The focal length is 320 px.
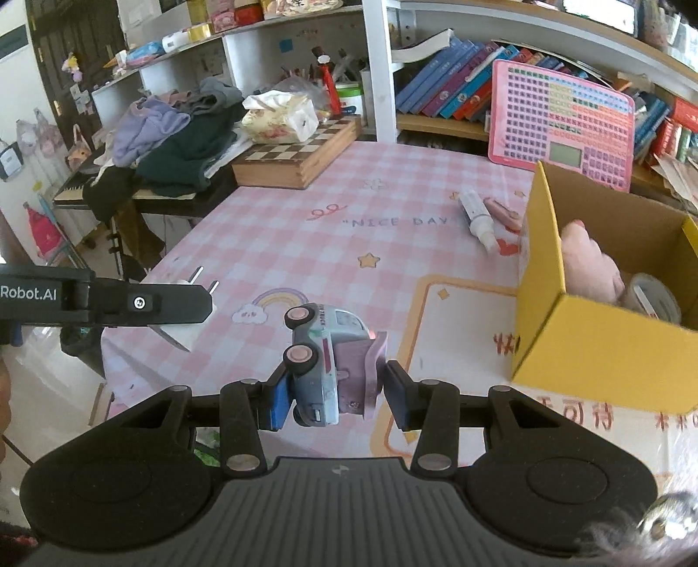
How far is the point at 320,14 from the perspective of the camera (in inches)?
19.78

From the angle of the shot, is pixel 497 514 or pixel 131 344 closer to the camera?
pixel 497 514

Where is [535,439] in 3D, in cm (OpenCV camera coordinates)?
(4.3, 3.2, 5.6)

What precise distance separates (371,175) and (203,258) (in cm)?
30.8

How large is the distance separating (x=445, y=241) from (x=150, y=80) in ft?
3.519

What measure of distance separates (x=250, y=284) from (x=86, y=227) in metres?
2.437

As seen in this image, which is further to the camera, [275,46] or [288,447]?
[275,46]

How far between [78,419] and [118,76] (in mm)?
1397

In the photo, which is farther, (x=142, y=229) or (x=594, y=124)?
(x=142, y=229)

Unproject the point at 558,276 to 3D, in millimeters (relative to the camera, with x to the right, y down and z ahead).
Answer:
(146, -10, 180)

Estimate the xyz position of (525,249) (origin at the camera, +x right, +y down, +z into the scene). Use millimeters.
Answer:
(209, -46, 319)

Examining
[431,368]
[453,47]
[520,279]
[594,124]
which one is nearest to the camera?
[431,368]

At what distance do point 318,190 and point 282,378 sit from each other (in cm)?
44.9

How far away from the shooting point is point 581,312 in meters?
0.168

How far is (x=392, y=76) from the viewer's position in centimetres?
57.7

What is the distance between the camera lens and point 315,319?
135 mm

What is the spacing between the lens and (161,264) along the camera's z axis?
43.2cm

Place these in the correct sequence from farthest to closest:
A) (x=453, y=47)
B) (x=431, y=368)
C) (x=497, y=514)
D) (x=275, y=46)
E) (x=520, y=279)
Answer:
(x=275, y=46), (x=453, y=47), (x=520, y=279), (x=431, y=368), (x=497, y=514)

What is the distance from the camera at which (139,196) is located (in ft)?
1.983

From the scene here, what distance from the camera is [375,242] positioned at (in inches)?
15.93

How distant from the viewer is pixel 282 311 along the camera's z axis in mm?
344

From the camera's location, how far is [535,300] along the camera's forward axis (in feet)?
0.758

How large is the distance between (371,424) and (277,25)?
1.048 m
